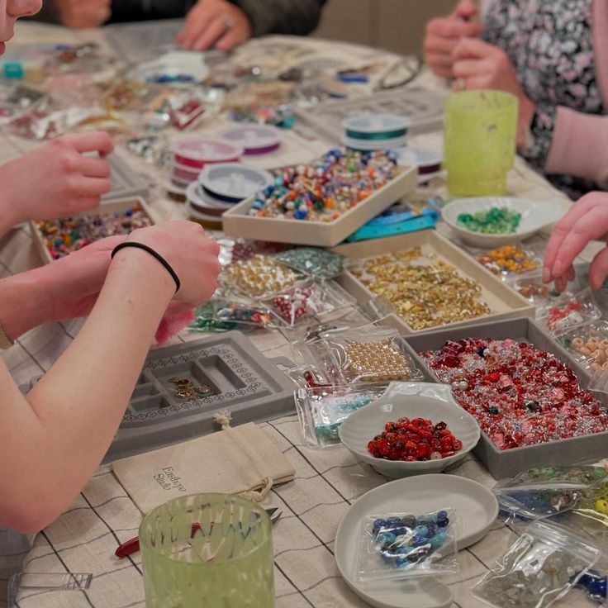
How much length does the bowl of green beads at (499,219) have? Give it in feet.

0.4

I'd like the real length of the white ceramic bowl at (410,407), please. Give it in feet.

0.4

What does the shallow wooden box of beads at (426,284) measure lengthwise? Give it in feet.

0.7

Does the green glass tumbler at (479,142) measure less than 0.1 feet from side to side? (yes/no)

no

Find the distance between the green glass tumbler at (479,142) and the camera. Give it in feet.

5.5

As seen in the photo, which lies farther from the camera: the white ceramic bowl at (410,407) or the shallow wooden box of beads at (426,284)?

shallow wooden box of beads

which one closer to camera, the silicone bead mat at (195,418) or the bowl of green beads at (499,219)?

silicone bead mat

